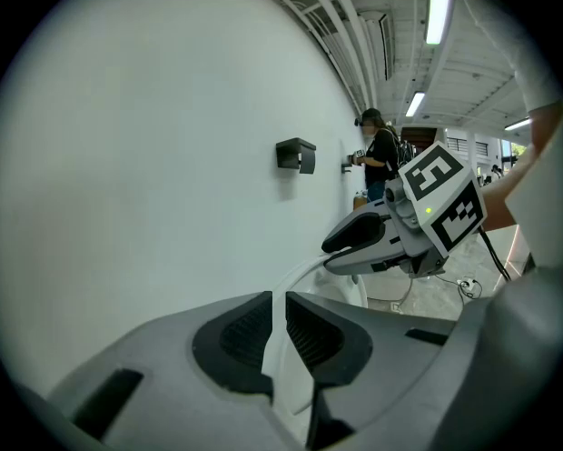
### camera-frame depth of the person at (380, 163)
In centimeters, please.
Estimated at 98.4 cm.

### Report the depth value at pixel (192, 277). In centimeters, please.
Estimated at 31.8 cm.

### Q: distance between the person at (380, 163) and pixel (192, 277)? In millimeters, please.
About 1455 mm, straight-line.

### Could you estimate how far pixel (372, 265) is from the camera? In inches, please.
Its depth is about 5.0 in.

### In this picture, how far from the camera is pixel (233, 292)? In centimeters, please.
That's 43.6 cm.

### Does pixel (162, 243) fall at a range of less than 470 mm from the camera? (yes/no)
Yes

